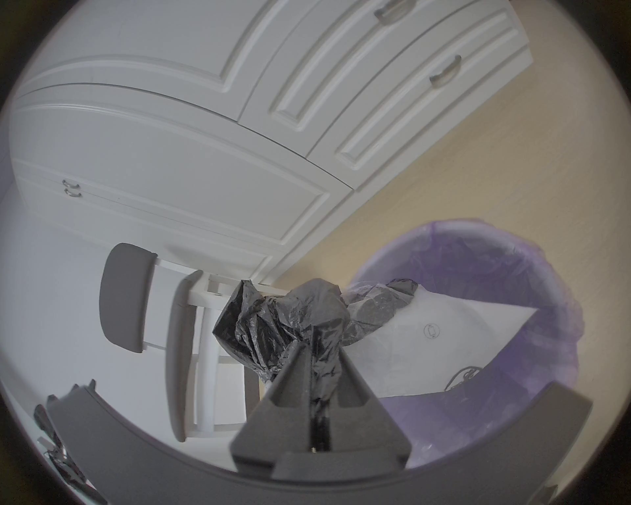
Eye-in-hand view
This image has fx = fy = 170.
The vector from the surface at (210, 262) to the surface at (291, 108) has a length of 75 cm.
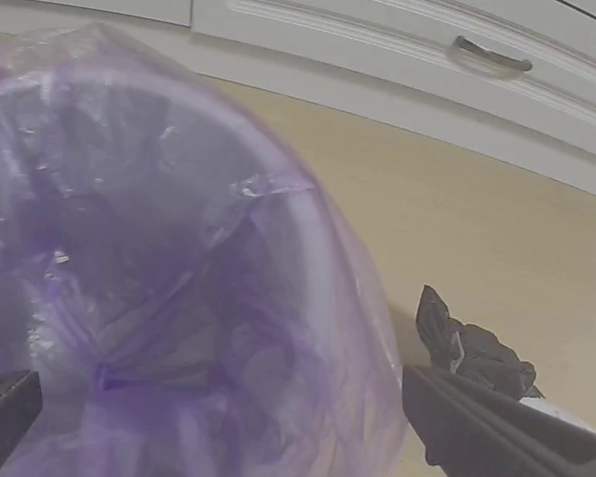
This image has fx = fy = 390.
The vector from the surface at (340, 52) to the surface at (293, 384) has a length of 47 cm.
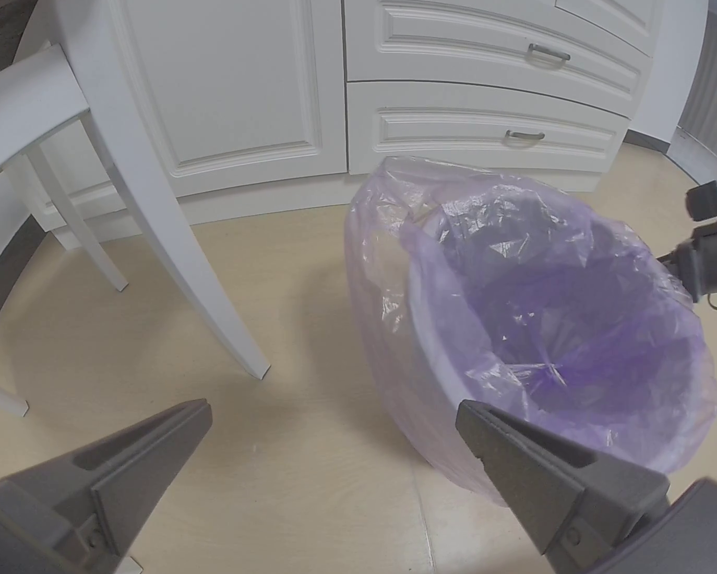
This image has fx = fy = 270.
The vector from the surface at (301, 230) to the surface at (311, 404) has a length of 34 cm.
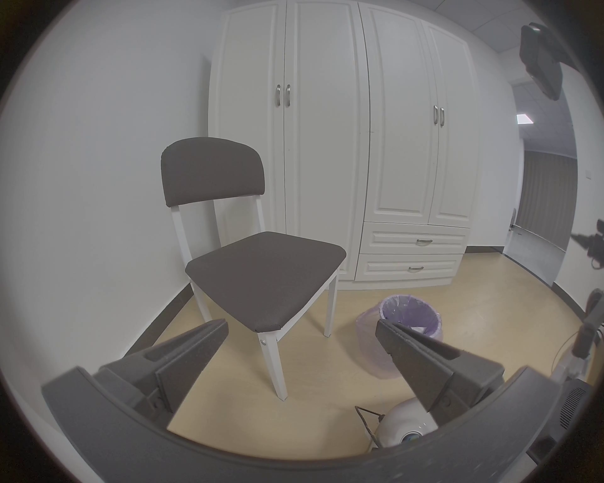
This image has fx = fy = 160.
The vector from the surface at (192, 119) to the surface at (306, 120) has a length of 73 cm.
